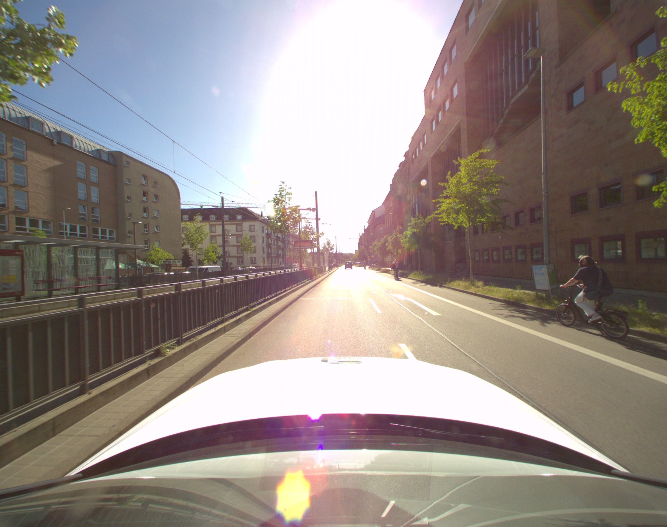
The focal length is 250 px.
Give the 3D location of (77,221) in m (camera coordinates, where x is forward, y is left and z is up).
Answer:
(32.18, 33.60, 5.20)

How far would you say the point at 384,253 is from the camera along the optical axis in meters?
41.9

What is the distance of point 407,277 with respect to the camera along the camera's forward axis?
24300 millimetres

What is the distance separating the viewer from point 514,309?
7927 mm

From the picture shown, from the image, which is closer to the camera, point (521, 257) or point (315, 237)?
point (521, 257)

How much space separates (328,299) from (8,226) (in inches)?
1462

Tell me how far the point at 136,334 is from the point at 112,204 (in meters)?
47.0

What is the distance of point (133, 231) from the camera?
17.6 metres

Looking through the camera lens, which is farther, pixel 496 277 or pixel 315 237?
pixel 315 237

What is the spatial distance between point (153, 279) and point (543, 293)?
24177 mm

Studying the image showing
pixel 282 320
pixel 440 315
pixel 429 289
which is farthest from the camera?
pixel 429 289

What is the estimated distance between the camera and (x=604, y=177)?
370 inches

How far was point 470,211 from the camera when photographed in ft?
41.1

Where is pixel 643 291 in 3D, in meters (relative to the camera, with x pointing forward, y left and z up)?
(8.28, -10.14, -0.98)

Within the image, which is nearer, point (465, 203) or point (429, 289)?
point (465, 203)

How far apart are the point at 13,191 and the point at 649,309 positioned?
47.0m

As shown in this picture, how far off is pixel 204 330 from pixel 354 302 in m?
5.78

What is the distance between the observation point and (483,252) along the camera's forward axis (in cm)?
1805

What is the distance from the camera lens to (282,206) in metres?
14.7

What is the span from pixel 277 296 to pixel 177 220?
51.3 meters

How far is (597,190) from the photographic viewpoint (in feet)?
31.8

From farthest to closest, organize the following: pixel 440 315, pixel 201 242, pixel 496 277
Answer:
pixel 201 242 → pixel 496 277 → pixel 440 315

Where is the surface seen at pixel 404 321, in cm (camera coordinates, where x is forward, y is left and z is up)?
(654, -175, -153)
